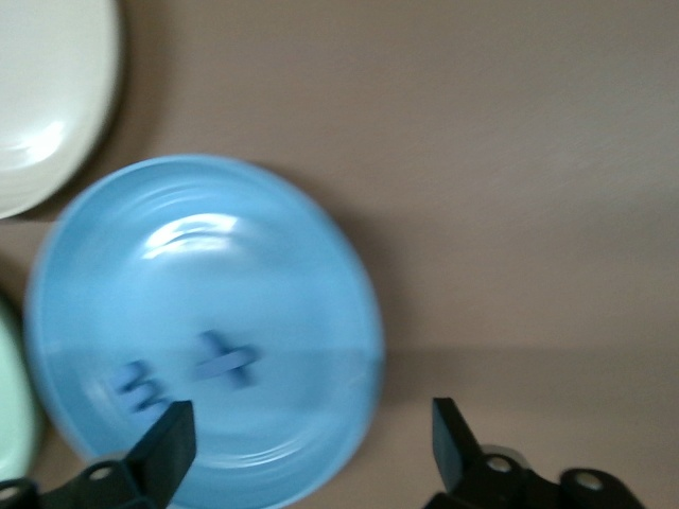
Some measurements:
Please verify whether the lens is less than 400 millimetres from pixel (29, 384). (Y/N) Y.
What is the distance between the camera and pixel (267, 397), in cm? About 24.0 centimetres.
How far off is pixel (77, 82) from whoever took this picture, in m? About 0.236 metres.
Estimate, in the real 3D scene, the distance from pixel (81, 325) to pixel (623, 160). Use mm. About 308 millimetres.
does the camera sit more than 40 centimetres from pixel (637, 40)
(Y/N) N.
